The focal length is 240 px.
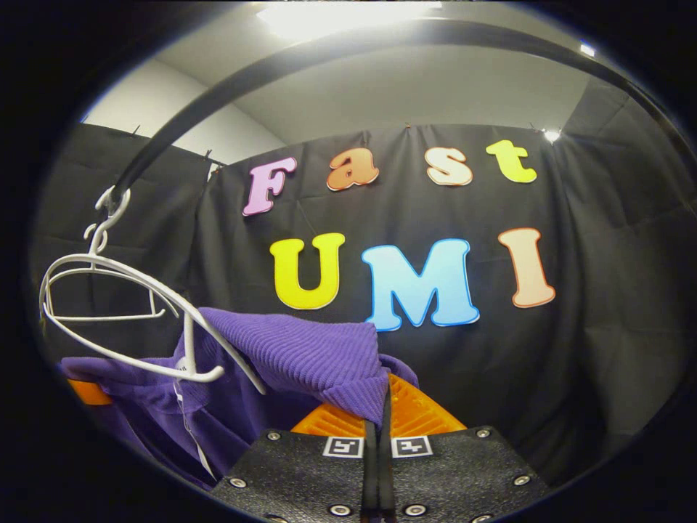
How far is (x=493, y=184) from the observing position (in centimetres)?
80.0

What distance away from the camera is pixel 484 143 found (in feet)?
2.883

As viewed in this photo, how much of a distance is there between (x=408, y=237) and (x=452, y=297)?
0.305m

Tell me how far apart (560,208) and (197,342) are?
115.6 centimetres

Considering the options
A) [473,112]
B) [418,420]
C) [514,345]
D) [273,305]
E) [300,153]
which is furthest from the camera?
[473,112]

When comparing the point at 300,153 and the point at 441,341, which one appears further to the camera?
the point at 300,153

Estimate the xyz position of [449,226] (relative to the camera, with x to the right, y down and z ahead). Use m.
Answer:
(0.379, -0.154, 0.812)

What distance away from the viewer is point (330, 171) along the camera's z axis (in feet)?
3.539

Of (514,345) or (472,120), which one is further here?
(472,120)

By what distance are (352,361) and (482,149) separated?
3.913 feet

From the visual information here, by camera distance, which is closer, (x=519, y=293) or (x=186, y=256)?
(x=519, y=293)

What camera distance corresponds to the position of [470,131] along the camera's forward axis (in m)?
0.922

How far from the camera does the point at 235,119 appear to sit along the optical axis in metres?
2.054

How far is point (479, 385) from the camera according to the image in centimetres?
61.4

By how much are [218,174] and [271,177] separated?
49.7 cm

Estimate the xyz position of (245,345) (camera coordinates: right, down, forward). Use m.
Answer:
(-0.067, 0.059, 0.130)

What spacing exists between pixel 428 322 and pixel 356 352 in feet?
2.195

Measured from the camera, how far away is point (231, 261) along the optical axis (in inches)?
42.07

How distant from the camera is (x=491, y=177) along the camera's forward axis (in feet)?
2.661

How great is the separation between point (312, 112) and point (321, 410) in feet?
11.140

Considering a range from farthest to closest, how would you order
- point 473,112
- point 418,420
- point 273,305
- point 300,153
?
point 473,112 → point 300,153 → point 273,305 → point 418,420

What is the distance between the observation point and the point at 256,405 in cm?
15.0

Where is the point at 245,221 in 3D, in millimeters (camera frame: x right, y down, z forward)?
(-551, -240, 1135)
